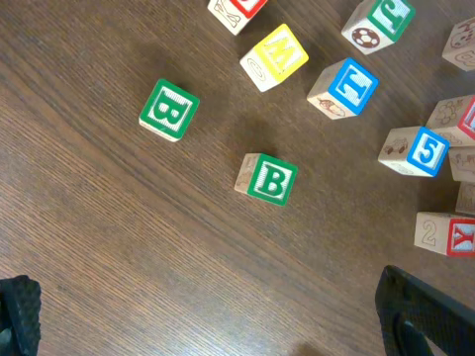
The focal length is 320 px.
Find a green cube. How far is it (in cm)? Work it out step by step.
Pixel: (170, 108)
Edge pixels: (157, 133), (180, 89)
Size in the image = √((180 − 157)² + (133 − 89)²) = 50 px
True size ≈ 3.2 cm
Depth = focal length × true size ÷ size in the image = 320 × 3.2 ÷ 50 = 20.5 cm
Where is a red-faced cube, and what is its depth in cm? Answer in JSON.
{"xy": [465, 118], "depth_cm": 24.5}
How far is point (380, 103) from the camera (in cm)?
26.5
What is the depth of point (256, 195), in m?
0.221
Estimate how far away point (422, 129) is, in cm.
23.9
